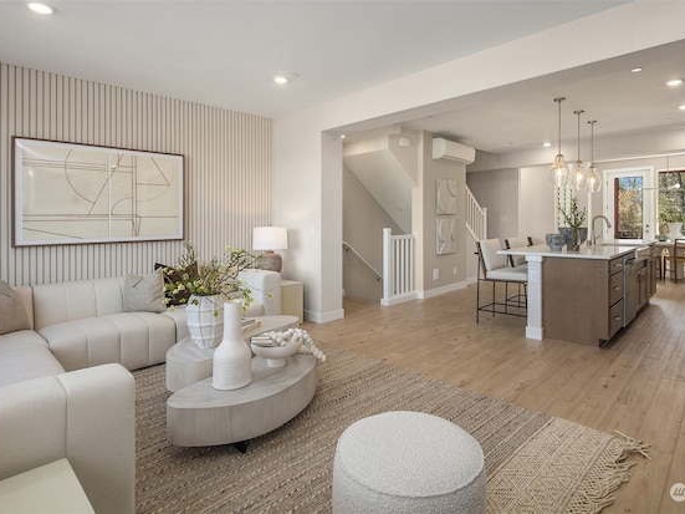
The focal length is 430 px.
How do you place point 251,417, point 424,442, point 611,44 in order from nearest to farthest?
point 424,442, point 251,417, point 611,44

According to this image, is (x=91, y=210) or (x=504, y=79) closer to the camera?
(x=504, y=79)

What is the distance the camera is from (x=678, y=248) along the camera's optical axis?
7.59m

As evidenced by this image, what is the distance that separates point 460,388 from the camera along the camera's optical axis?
2899mm

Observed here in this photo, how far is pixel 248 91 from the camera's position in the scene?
427cm

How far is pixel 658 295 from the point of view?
6.20 meters

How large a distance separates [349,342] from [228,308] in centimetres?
204

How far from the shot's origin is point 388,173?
21.0ft

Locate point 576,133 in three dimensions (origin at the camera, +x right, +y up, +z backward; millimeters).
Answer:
(3567, 1877, -6316)

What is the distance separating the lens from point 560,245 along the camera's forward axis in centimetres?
432

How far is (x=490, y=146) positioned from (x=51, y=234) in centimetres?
659

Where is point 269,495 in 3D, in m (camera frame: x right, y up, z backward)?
(-0.31, -1.02, -1.83)

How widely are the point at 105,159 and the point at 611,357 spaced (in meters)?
4.81

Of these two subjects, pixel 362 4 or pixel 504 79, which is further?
pixel 504 79

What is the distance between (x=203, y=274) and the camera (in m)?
2.70

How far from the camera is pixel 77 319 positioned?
3620 mm

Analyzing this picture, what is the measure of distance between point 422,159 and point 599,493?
5150 mm

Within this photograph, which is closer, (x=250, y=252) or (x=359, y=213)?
(x=250, y=252)

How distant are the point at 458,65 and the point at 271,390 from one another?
285cm

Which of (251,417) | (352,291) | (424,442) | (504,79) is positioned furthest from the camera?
(352,291)

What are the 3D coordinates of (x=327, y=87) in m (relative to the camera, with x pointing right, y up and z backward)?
(-0.14, 1.64, -4.15)

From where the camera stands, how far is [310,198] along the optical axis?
495cm

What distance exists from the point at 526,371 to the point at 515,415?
82cm
